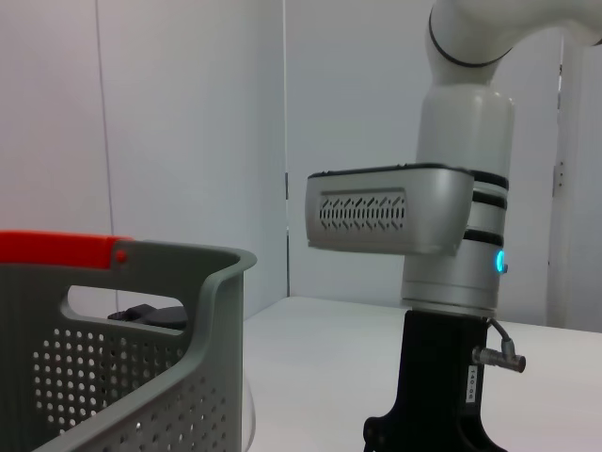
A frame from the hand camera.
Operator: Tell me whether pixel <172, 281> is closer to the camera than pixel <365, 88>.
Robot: yes
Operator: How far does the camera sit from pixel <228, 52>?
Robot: 76 cm
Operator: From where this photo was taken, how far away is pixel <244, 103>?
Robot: 80 cm
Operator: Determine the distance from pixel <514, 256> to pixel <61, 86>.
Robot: 62 cm
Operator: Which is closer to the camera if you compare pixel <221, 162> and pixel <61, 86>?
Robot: pixel <61, 86>
